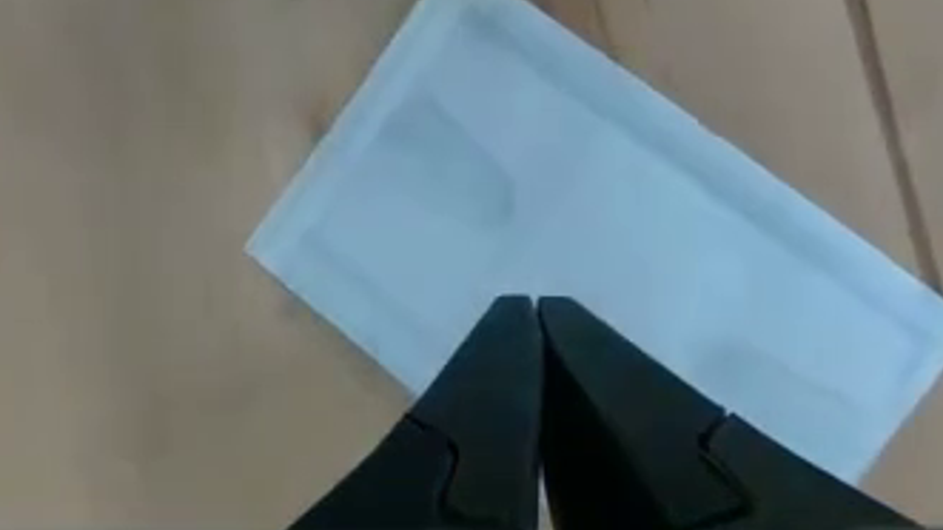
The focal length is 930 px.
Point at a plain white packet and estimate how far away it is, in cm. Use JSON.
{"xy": [505, 178], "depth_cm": 13.5}
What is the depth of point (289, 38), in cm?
14.2
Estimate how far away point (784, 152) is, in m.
0.130
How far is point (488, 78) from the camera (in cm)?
13.7
